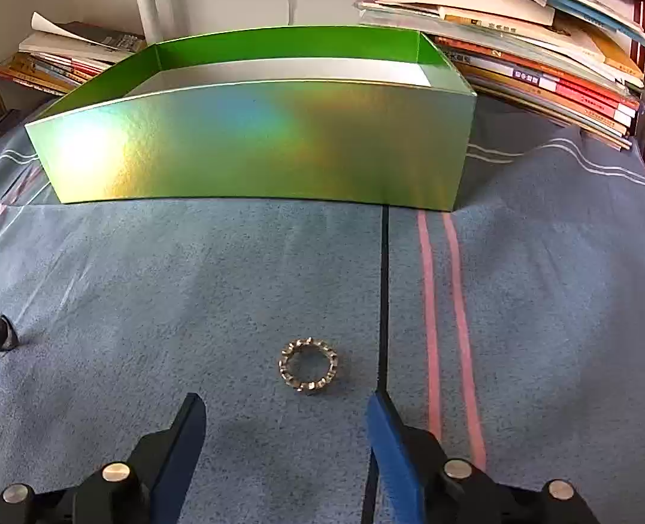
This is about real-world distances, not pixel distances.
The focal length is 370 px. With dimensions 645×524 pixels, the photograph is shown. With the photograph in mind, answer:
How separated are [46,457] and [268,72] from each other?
36.0cm

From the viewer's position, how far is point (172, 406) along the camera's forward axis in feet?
0.40

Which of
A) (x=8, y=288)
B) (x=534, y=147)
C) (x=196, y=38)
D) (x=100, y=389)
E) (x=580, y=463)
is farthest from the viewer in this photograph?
(x=196, y=38)

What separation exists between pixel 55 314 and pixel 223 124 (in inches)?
5.28

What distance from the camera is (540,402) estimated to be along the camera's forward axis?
0.12m

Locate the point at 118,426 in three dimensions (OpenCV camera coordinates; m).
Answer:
(-0.078, 0.062, 0.115)

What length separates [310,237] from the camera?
7.47 inches

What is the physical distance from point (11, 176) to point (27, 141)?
10.5 centimetres

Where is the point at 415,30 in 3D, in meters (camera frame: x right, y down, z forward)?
(0.092, -0.223, 0.294)

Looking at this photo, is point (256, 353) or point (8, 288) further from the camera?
point (8, 288)

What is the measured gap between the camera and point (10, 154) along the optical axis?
320 millimetres

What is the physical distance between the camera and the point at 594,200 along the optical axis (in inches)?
8.73

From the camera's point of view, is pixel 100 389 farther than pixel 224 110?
No

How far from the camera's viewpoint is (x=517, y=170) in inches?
9.21

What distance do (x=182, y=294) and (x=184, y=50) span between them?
29.7 cm

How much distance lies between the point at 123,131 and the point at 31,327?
0.402 ft

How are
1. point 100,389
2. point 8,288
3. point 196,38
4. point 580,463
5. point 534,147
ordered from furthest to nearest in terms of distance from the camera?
1. point 196,38
2. point 534,147
3. point 8,288
4. point 100,389
5. point 580,463

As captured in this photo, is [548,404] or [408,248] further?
[408,248]

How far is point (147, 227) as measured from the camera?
7.95 inches

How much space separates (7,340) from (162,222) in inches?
4.46

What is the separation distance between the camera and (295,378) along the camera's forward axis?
0.13m

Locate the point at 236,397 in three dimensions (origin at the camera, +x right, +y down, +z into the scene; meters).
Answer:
(-0.032, 0.050, 0.127)

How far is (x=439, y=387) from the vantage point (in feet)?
0.42
